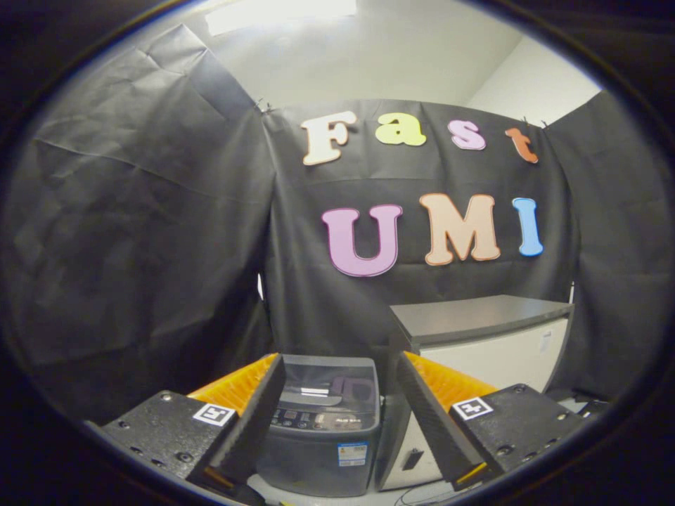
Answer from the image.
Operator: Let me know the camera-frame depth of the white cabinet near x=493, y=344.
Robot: 28.5 centimeters
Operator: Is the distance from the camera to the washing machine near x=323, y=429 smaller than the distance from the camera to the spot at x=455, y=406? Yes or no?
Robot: No
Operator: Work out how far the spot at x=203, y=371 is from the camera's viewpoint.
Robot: 47.0 centimeters
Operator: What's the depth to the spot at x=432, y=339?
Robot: 29.5 centimeters
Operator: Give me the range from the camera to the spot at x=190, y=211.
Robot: 48.8 centimeters
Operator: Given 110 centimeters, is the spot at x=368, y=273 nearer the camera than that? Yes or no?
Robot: Yes
